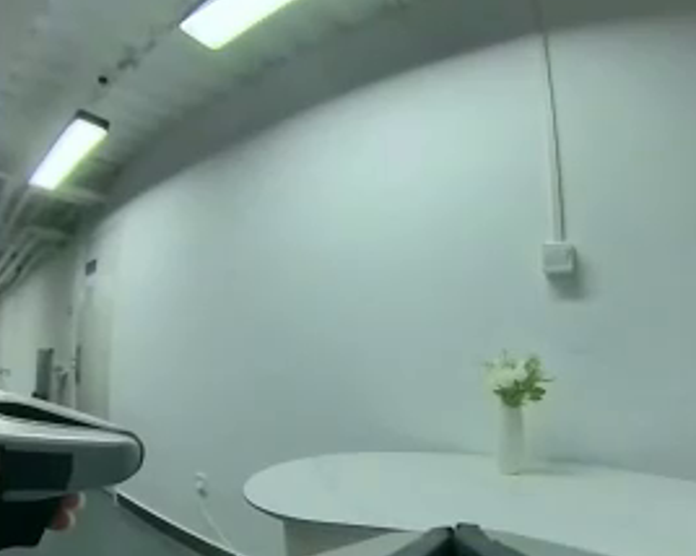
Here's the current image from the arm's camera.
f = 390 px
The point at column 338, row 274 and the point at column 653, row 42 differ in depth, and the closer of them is the point at column 653, row 42.
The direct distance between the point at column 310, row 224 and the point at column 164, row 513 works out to 182 cm.
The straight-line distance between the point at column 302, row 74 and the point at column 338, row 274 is 100 cm.
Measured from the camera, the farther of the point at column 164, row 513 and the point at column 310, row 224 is the point at column 164, row 513.
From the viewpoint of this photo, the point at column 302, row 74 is 178 cm away.
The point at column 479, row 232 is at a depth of 112 cm.
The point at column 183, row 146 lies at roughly 233 cm from the camera.
